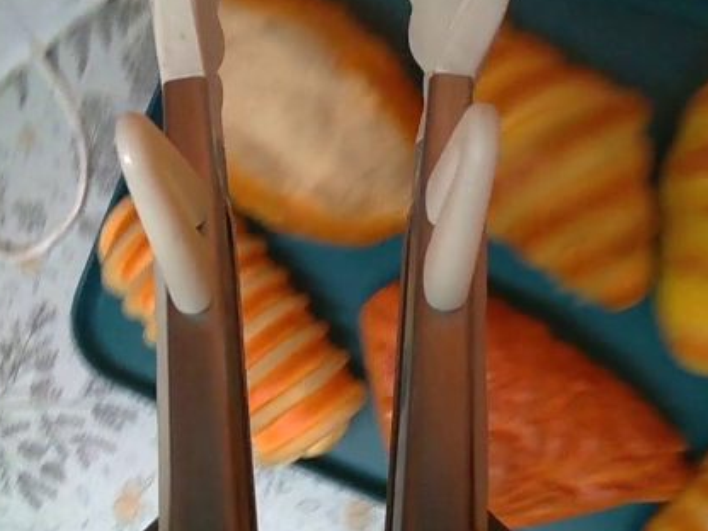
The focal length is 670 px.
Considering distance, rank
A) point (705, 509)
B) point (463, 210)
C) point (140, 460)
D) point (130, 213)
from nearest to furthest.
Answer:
point (463, 210)
point (705, 509)
point (130, 213)
point (140, 460)

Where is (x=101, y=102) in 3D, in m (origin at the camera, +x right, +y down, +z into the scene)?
(-0.135, -0.087, 0.353)

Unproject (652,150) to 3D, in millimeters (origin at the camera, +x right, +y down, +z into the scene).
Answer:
(134, -51, 312)

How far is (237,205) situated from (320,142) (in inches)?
2.25

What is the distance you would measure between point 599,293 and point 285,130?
0.148 metres

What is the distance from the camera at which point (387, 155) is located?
0.278 m

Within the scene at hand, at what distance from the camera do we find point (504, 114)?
27.7cm

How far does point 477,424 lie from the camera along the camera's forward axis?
7.5cm

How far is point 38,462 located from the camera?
323 mm

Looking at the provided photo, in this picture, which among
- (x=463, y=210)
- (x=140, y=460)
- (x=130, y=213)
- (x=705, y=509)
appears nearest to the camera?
(x=463, y=210)

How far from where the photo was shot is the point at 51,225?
34.4 cm

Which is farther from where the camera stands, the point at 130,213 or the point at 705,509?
the point at 130,213

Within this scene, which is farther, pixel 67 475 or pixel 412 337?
pixel 67 475

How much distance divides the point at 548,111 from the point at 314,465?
0.183m

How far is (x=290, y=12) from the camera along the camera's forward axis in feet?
0.911

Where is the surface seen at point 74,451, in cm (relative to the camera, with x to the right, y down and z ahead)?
(-14.3, 9.5, 32.3)

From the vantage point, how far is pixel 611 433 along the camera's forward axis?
0.256 m

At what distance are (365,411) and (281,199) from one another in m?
0.105

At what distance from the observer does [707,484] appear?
26.2 cm

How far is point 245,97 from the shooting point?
10.82 inches

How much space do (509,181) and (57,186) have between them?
0.233 meters

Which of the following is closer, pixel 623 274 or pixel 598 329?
pixel 623 274

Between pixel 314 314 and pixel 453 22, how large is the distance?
226mm
